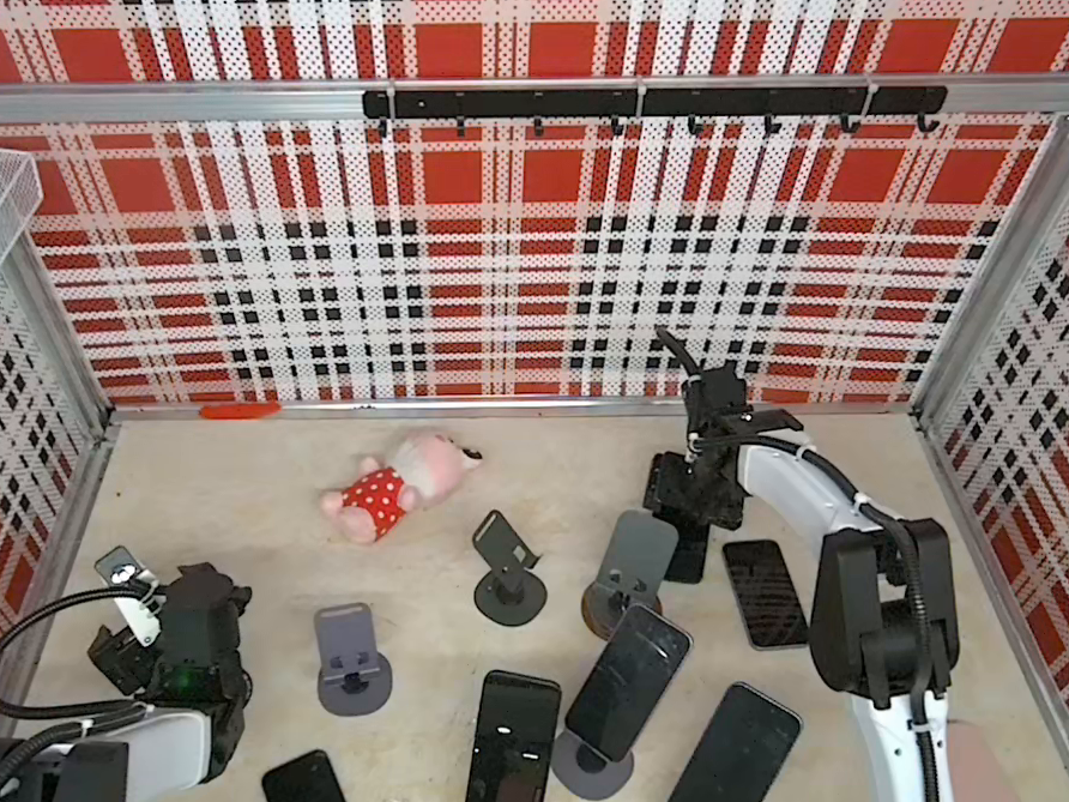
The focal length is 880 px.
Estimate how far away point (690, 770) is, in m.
0.81
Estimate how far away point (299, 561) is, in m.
1.08
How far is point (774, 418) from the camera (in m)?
0.85
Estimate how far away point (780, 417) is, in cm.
85.2
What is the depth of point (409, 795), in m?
0.89
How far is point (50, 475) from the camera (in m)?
1.17
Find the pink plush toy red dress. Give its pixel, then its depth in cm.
(375, 500), 105.0 cm
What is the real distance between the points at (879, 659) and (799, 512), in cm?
13.9
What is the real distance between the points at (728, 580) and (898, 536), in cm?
37.1
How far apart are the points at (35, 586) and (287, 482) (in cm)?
33.9
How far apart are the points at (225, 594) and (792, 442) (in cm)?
52.1
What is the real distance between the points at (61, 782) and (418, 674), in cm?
53.8
